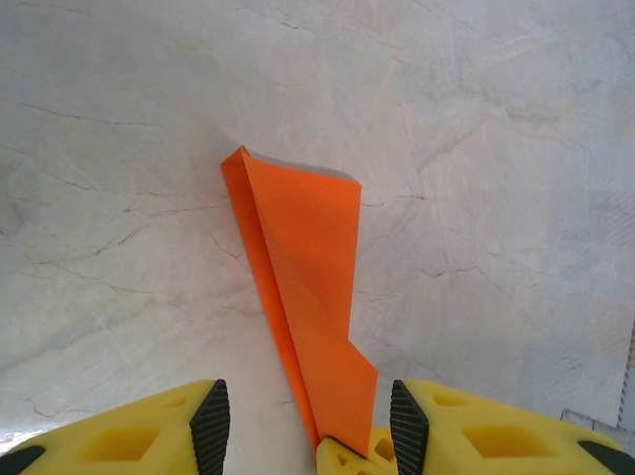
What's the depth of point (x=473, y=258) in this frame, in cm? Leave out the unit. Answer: 30.0
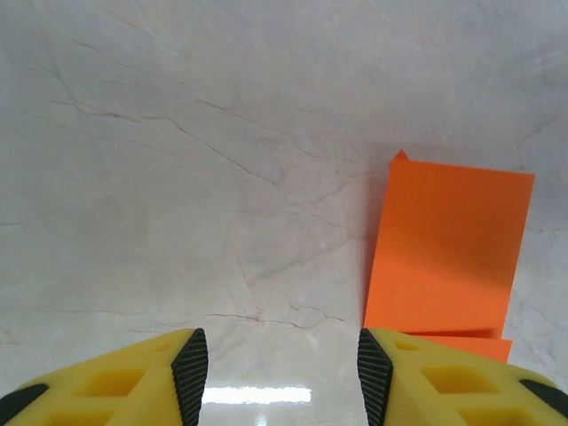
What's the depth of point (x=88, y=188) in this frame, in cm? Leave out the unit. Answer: 14.1
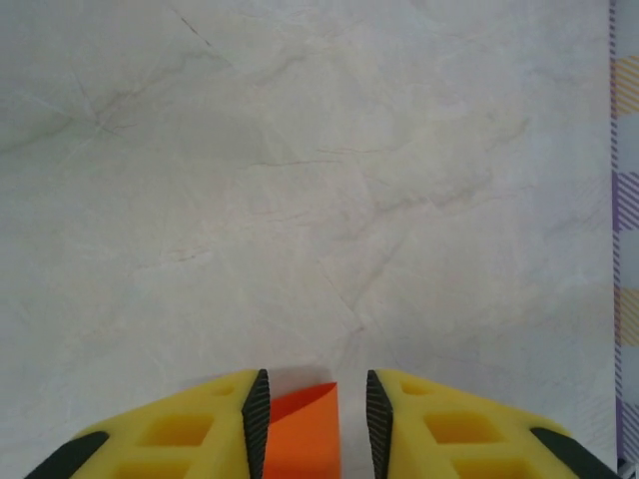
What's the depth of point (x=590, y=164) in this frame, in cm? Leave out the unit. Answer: 49.6
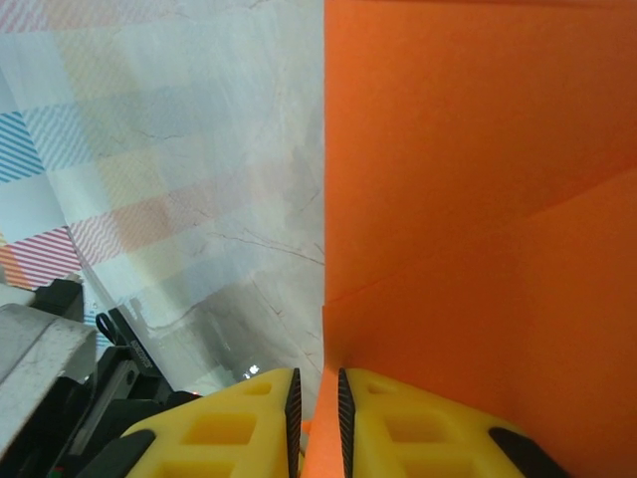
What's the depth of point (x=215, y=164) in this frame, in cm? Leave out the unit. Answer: 11.1
